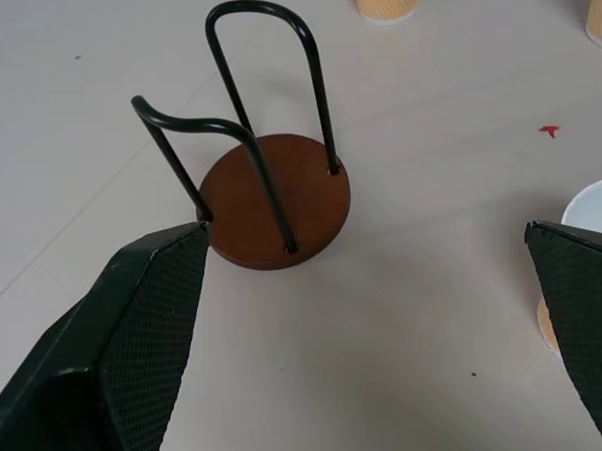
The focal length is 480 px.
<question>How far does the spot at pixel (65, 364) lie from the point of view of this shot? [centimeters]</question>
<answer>about 6.1 cm</answer>
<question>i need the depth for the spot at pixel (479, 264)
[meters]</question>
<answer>about 0.273 m</answer>
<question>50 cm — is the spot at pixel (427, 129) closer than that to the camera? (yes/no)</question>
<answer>yes</answer>
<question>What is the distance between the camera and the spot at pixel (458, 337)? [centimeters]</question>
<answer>about 25.4 cm</answer>
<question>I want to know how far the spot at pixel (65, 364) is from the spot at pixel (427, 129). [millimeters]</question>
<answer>about 305 mm</answer>
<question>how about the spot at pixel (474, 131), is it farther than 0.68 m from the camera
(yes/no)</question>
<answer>no</answer>
